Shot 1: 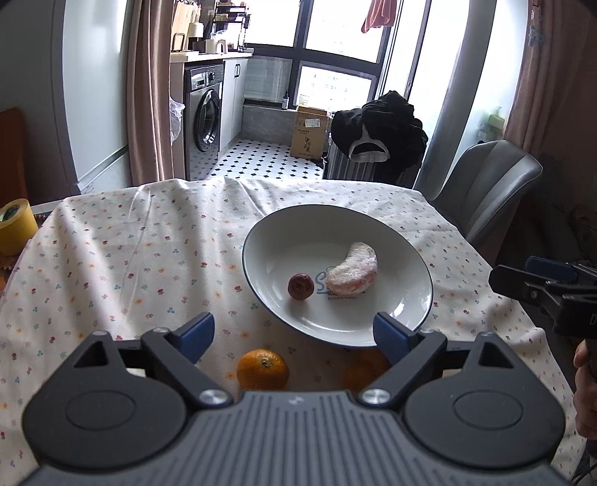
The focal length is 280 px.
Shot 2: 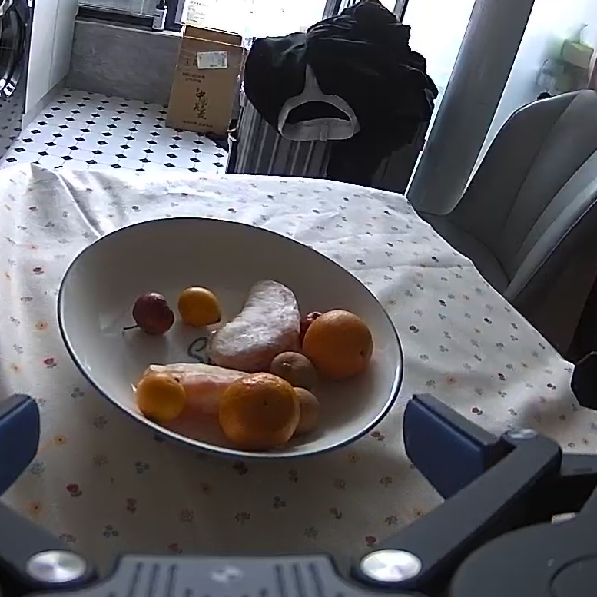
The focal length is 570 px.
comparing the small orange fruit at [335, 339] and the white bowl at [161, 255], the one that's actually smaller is the small orange fruit.
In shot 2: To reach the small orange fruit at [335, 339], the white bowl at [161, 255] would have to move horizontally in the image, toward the right.
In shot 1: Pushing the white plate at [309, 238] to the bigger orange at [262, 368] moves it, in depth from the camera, closer
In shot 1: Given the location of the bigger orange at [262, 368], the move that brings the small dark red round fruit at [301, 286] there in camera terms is 3.1 cm to the left, 5.2 cm down and 7.9 cm back.
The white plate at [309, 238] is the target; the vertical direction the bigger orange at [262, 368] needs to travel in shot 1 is up.
